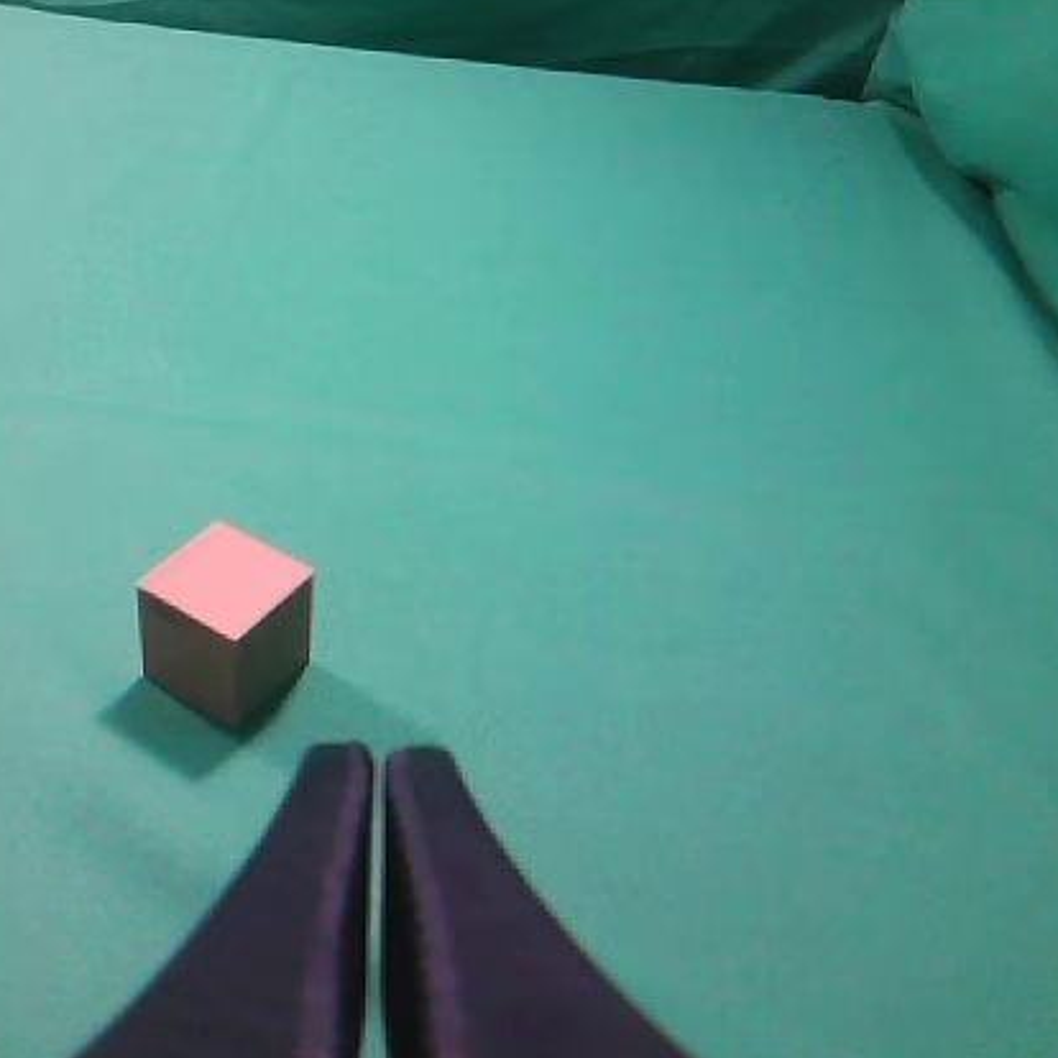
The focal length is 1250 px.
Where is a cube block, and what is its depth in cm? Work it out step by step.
Pixel: (228, 601)
Opposite edges: (183, 700), (265, 544)
Size in the image = sqrt((265 - 183)**2 + (700 - 544)**2) = 176 px
Real size ~ 4.1 cm
Depth = focal length * real size / size in the image = 1250 * 4.1 / 176 = 29.1 cm
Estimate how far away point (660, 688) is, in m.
0.302
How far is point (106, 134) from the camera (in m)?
0.494
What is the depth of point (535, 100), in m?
0.532
